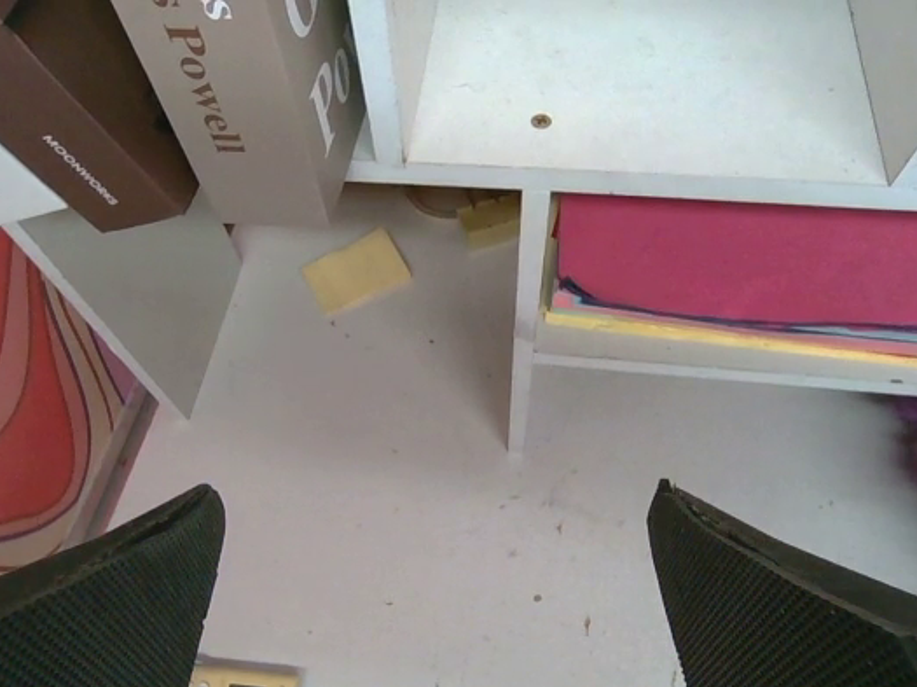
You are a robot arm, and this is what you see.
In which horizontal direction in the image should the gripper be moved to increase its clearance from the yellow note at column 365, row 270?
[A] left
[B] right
B
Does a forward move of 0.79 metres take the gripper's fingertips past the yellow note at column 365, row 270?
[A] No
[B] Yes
B
